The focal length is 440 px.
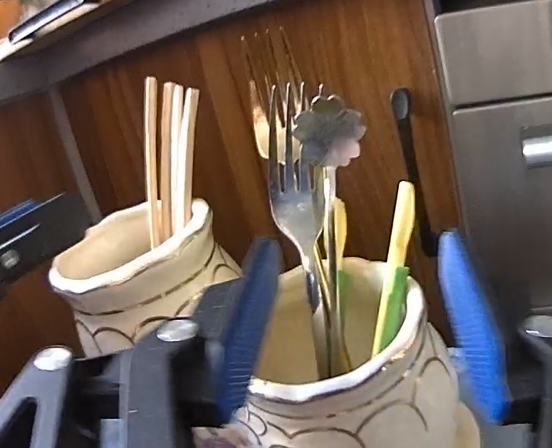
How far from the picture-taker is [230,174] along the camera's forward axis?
443mm

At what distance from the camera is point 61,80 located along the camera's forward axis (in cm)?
47.7

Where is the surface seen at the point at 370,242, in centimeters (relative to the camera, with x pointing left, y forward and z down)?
(-8.8, 40.9, 1.8)

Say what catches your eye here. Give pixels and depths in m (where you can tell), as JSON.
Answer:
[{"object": "gold fork", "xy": [271, 94]}, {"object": "silver fork", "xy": [292, 194], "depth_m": 0.174}]

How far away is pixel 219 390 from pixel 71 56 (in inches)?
18.87

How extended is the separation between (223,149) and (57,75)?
0.793 feet

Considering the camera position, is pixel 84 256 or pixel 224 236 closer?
pixel 84 256

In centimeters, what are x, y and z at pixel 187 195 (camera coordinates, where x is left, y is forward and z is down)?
(4.1, 20.2, -1.2)

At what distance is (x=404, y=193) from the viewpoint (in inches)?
6.01

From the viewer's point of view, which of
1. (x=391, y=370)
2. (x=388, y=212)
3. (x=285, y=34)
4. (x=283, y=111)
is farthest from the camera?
(x=388, y=212)

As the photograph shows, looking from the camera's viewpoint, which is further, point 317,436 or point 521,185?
point 521,185

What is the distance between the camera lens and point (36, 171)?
501mm

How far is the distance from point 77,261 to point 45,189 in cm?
37.8

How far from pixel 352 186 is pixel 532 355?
0.32 meters

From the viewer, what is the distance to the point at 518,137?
0.30 m

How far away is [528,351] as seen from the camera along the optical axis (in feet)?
0.24

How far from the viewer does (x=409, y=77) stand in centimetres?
32.0

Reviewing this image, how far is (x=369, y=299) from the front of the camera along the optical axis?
178mm
